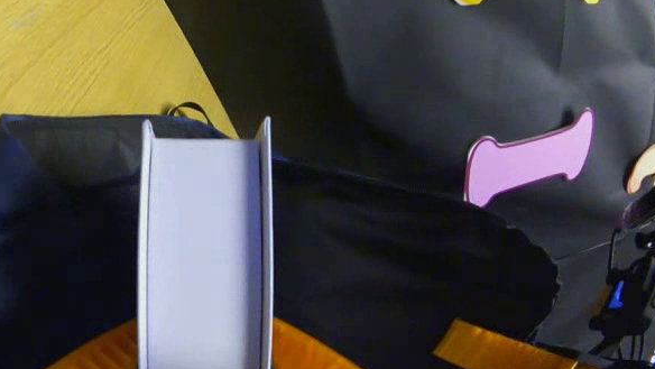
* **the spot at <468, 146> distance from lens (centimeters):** 40.5
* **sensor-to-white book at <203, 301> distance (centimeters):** 10.0
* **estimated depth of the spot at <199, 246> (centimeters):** 10.4
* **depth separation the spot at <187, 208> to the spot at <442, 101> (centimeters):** 25.8
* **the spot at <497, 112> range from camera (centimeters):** 38.2
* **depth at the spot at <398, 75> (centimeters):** 34.7
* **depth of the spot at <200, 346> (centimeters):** 9.6
